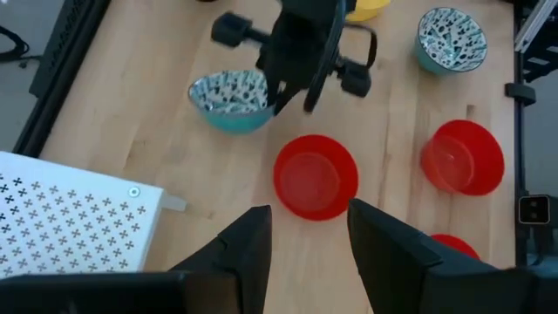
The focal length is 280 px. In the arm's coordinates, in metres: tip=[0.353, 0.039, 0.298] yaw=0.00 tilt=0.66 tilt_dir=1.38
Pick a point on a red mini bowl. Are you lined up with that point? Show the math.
Red mini bowl: at (315, 169)
Where the gripper would land if lowered straight down: (257, 235)
Offset right in the image ≈ 0.086 m
Offset up in the image ≈ 0.099 m
Image right, in the arm's axes = (cos(yaw), sin(yaw)) = (cos(0.00), sin(0.00)) = (1.000, 0.000)
Image up, in the arm's axes = (-sin(yaw), cos(yaw)) = (0.000, 1.000)
Move = offset right × image right + offset up × image up = 0.086 × (1.000, 0.000) + 0.099 × (0.000, 1.000) = (0.086, 0.099) m
Goal = tip + move = (0.353, 0.039) + (0.086, 0.099) = (0.439, 0.138) m
Distance to move = √(0.086² + 0.099²) = 0.131 m
Lined up (within 0.02 m)? 0.131 ≥ 0.02, so no
